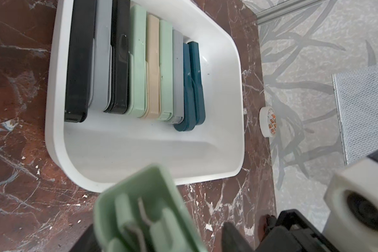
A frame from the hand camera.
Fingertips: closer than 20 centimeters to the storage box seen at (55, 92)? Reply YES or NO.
YES
